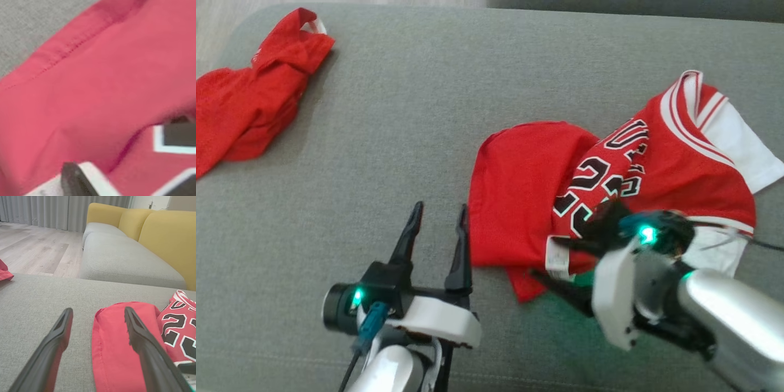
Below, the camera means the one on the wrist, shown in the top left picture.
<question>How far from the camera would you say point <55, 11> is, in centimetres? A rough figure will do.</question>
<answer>23 cm.</answer>
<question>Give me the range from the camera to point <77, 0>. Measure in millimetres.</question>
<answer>239 mm.</answer>
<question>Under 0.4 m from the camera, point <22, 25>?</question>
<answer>Yes.</answer>
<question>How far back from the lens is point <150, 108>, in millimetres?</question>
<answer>134 mm.</answer>
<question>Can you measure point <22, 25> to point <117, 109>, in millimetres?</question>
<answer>129 mm.</answer>
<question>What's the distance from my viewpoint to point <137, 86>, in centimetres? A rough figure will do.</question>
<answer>16 cm.</answer>
